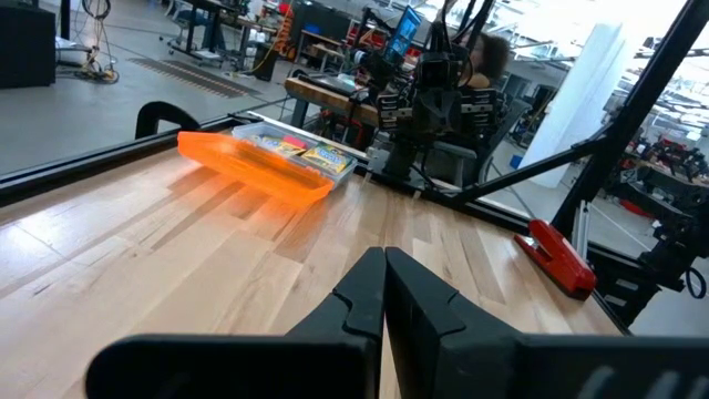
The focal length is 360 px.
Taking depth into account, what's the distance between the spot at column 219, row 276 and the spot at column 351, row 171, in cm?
39.2 centimeters
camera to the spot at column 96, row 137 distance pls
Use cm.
254.1 centimeters
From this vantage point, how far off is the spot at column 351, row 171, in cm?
70.0 centimeters
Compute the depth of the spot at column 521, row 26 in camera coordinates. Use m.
4.903 meters
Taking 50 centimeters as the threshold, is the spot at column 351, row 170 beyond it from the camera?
yep
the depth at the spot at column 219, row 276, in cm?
35.3 centimeters
